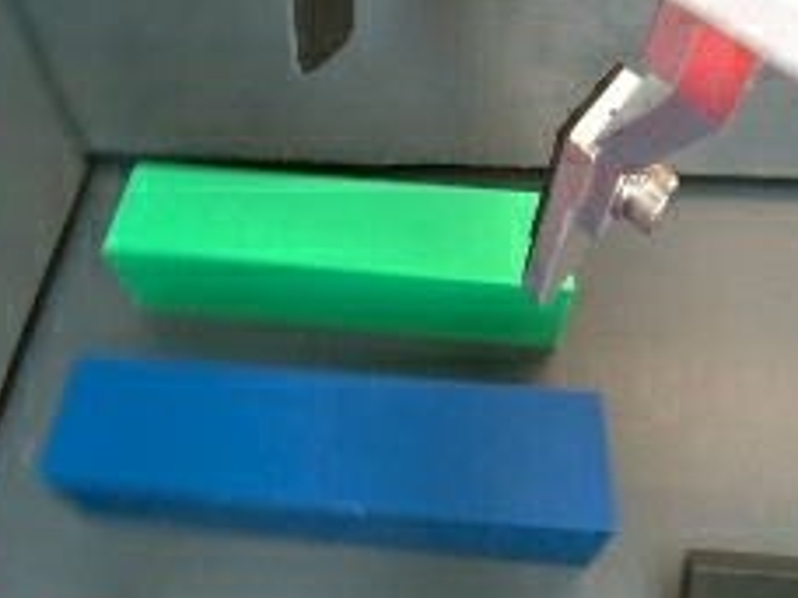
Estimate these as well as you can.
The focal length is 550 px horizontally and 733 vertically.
The blue block length? Report lengths in cm. A rough figure will do. Format: JSON
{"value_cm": 20}

depth from camera for the blue block
Report lengths in cm. A rough figure will do. Format: JSON
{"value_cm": 19}

